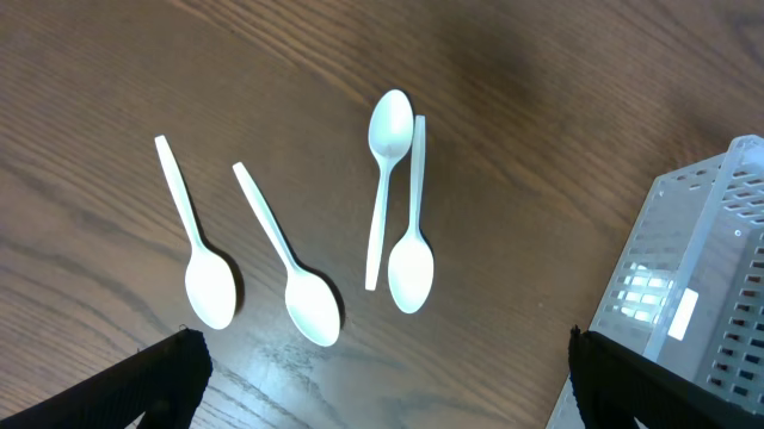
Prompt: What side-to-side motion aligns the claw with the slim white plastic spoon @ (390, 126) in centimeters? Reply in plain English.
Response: 0.5 centimeters to the right or so.

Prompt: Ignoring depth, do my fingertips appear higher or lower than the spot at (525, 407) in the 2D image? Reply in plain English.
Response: The fingertips are higher in the 2D image.

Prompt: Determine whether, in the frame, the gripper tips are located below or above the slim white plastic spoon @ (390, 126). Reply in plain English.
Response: The gripper tips appear below the slim white plastic spoon @ (390, 126) in the frame.

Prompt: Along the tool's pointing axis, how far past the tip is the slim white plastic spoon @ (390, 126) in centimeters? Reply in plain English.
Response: 25.5 centimeters in the pointing direction.

